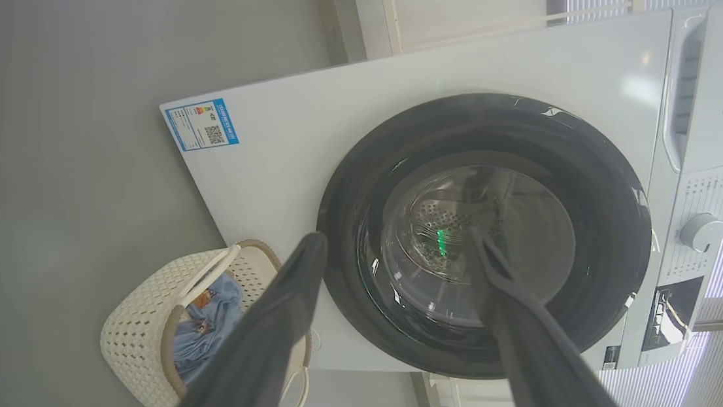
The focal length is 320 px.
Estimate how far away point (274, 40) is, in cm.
82.8
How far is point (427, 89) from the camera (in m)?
0.405
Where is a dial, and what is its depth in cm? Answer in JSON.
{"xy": [701, 230], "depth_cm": 44.3}
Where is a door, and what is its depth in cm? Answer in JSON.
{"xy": [601, 214], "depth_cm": 42.9}
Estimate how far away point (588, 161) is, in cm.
39.4
